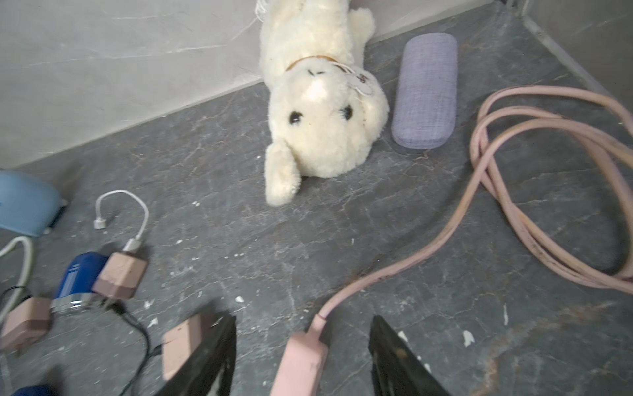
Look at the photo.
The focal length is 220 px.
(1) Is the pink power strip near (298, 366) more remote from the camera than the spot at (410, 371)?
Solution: yes
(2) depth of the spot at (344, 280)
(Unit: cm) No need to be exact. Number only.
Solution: 22
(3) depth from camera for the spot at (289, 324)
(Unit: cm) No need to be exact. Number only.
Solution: 21
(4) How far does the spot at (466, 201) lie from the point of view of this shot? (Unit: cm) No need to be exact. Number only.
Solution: 20
